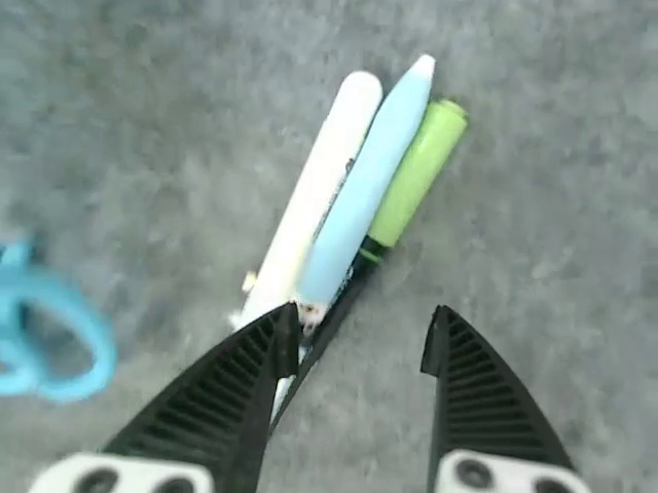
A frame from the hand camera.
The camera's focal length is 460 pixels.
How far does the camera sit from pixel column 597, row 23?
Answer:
about 13.0 centimetres
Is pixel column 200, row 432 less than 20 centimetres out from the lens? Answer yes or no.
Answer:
yes
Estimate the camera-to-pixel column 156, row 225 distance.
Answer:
about 13.7 centimetres
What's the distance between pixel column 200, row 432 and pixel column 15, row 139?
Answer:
about 10.3 centimetres
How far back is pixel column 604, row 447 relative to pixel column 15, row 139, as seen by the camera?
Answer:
about 2.4 centimetres
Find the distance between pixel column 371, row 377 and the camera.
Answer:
about 14.8 centimetres
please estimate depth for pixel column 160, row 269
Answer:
about 13.9 centimetres
